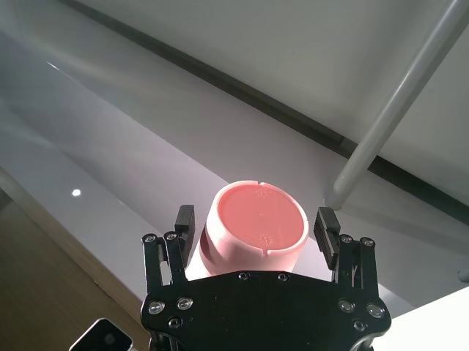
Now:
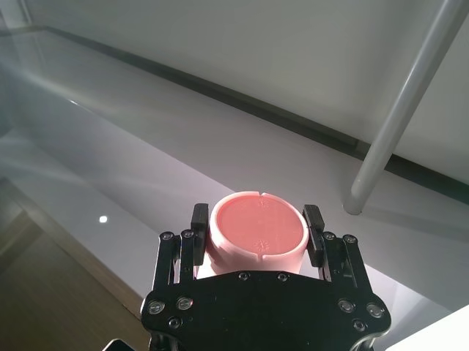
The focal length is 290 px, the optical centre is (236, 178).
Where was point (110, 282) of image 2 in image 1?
[81, 258]
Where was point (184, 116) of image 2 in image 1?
[173, 95]
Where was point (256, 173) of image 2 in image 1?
[242, 161]
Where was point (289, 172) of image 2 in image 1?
[275, 163]
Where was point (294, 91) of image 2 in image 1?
[287, 82]
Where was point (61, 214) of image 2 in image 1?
[32, 184]
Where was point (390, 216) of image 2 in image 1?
[367, 214]
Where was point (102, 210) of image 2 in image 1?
[78, 183]
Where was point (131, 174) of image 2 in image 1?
[112, 149]
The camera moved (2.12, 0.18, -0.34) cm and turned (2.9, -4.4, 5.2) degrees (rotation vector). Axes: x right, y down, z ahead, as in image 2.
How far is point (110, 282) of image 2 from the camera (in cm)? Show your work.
Same point in image 1: (81, 258)
Lens distortion: small
Without the rotation = (81, 258) rotated by (-2.9, 4.4, -5.2) degrees = (115, 283)
Disparity in x = 115 - 110 = 5 px, too small to triangulate
Depth: about 121.1 cm
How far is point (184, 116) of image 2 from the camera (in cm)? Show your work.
Same point in image 1: (173, 95)
Lens distortion: small
Without the rotation = (173, 95) rotated by (-2.9, 4.4, -5.2) degrees = (190, 117)
Disparity in x = 190 - 184 = 6 px, too small to triangulate
Depth: about 106.7 cm
